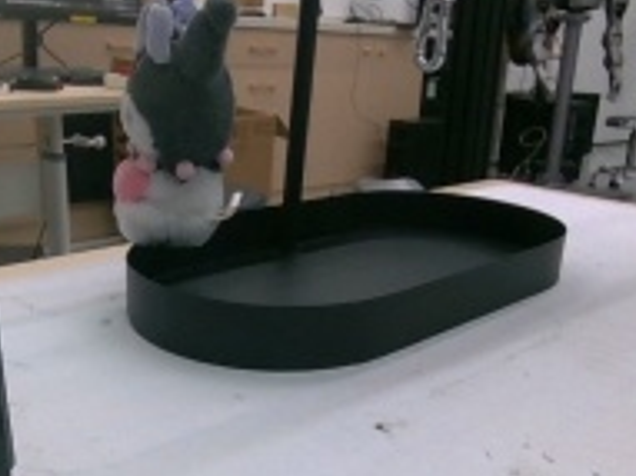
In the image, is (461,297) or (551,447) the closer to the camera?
(551,447)

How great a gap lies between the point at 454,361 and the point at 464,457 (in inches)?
3.26

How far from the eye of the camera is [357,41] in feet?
10.748

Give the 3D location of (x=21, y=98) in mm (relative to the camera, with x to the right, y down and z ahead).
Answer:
(-603, -283, 1462)

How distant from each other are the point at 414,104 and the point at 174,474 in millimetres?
3467

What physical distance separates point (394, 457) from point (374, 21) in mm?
3285

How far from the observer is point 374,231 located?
0.534 meters

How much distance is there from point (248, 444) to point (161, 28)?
19.5 cm

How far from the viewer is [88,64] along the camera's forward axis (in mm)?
2400

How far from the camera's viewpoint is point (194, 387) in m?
0.286

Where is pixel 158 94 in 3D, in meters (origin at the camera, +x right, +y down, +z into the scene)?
(-0.075, -0.066, 0.339)

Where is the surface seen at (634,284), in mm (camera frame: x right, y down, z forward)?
(193, 29, 452)

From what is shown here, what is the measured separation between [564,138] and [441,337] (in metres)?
3.611

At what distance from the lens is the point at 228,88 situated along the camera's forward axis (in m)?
0.356

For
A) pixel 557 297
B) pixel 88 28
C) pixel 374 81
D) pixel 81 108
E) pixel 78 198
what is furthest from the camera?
pixel 374 81

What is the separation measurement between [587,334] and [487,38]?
1.206 meters

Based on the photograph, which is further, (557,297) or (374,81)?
(374,81)

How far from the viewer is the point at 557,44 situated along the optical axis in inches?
148.91

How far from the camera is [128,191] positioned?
0.360 m

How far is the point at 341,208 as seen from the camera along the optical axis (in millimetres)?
513

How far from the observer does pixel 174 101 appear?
339mm

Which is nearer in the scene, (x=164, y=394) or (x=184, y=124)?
(x=164, y=394)

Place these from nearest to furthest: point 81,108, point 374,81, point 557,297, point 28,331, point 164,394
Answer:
point 164,394 < point 28,331 < point 557,297 < point 81,108 < point 374,81
